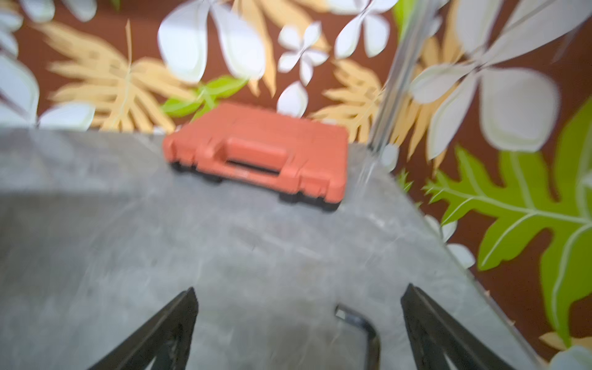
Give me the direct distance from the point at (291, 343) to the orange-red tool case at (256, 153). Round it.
Roughly 9 inches
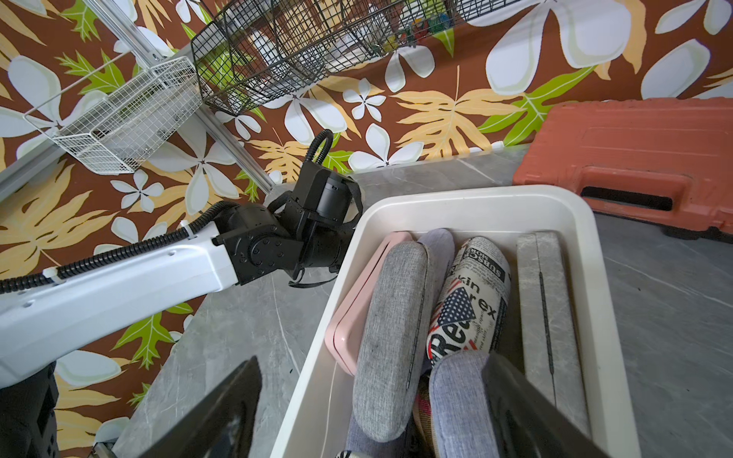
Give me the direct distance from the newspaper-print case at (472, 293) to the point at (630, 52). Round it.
Roughly 17 inches
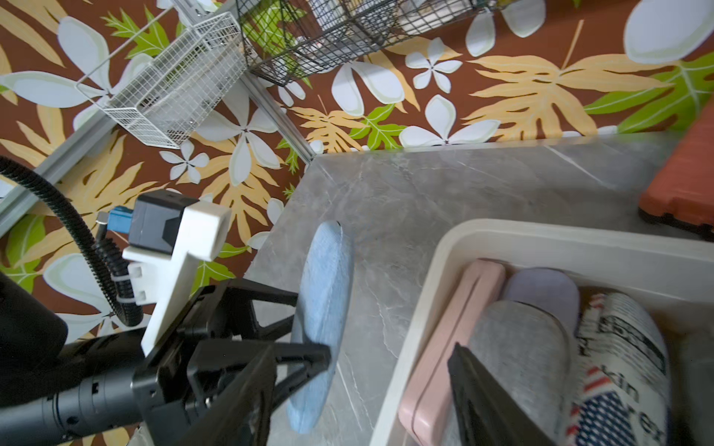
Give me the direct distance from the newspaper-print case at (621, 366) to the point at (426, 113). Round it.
Roughly 19 inches
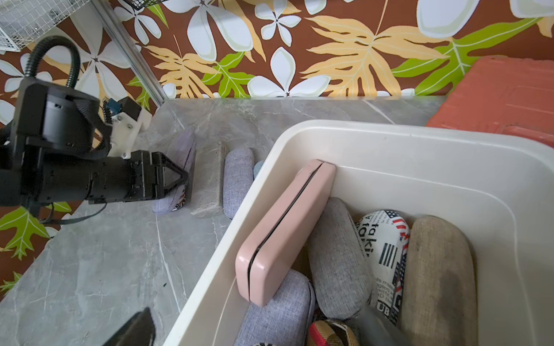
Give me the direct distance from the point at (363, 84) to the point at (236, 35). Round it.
Roughly 12 inches
